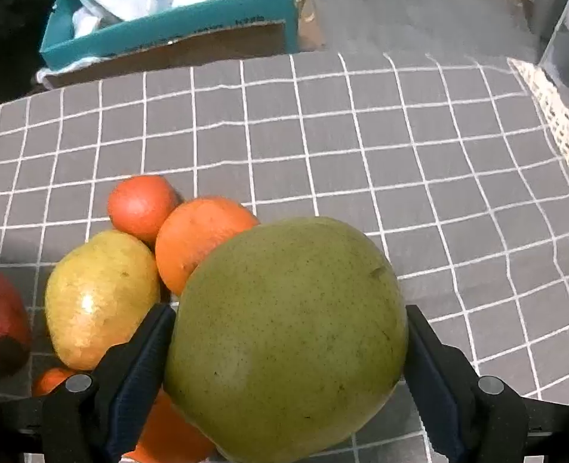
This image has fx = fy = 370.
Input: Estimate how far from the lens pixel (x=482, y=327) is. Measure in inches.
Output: I'd say 7.9in.
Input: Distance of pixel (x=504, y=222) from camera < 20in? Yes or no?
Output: yes
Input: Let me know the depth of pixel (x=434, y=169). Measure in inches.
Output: Somewhere near 9.9in.
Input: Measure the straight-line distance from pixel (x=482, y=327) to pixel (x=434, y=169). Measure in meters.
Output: Close to 0.118m.
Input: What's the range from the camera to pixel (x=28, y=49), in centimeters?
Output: Somewhere near 53.5cm.
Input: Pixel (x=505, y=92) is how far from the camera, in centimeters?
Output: Approximately 25.6cm.
